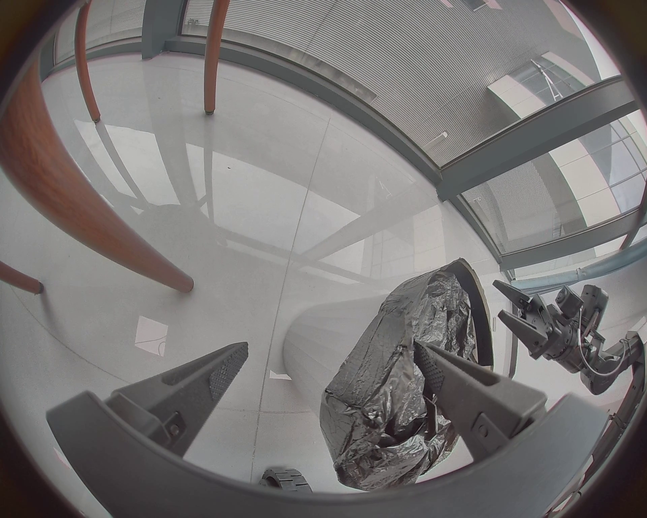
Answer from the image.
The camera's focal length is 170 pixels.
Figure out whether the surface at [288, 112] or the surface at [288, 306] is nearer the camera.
The surface at [288, 306]
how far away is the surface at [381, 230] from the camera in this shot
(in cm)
About 50.1 centimeters
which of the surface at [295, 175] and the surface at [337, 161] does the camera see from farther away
The surface at [337, 161]
